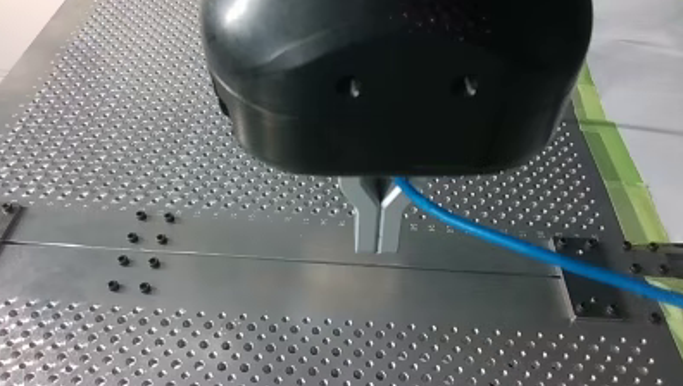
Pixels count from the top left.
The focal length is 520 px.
Q: How far away from the viewer does the spot at x=452, y=178 sit, in centimeters?
A: 63.4 cm.
Q: As seen in the photo, which lies farther from the camera: the spot at x=131, y=276 or the spot at x=592, y=43?
A: The spot at x=592, y=43.
Q: What distance separates the spot at x=247, y=378 from the camera, in centimeters?
A: 44.9 cm.
Q: In this image, is the spot at x=649, y=57 over 40 cm away from the camera?
A: Yes.
Q: Guess how far the spot at x=275, y=376 is from the lens. Measure in centimeters.
A: 45.1 cm.
Q: What's the range from the camera to the spot at x=501, y=280, in centimeters?
A: 53.4 cm.
